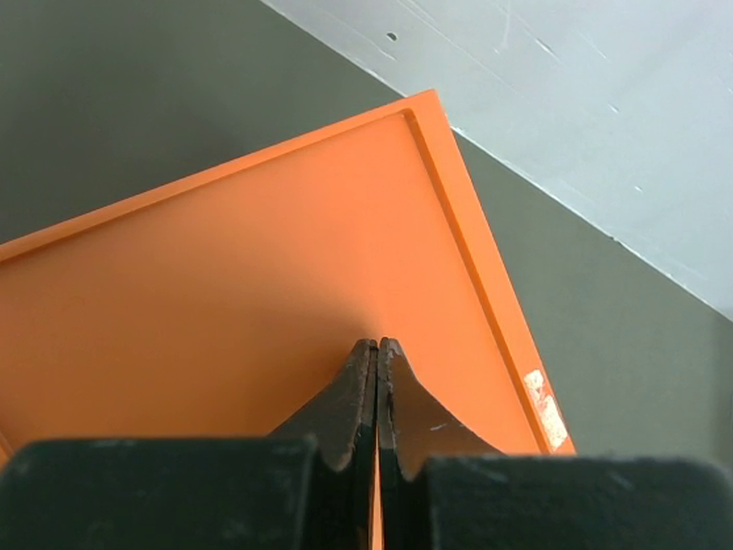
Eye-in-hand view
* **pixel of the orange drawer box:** (208, 284)
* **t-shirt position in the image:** not in view
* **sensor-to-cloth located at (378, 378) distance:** no cloth visible
